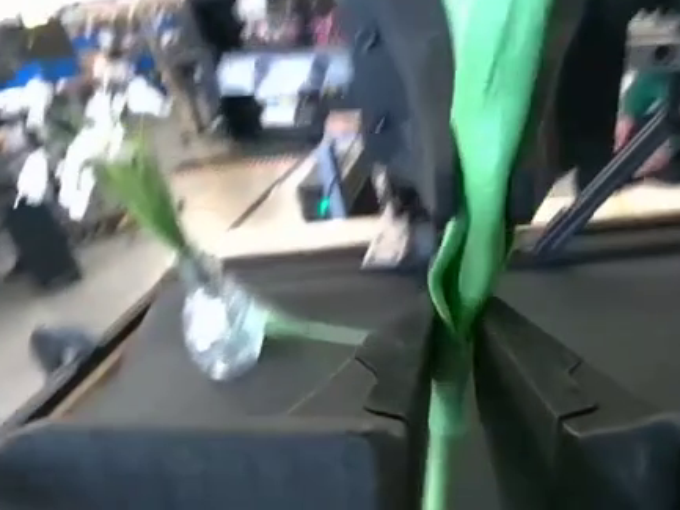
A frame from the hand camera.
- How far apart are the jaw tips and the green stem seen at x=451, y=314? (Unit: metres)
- 0.016 m
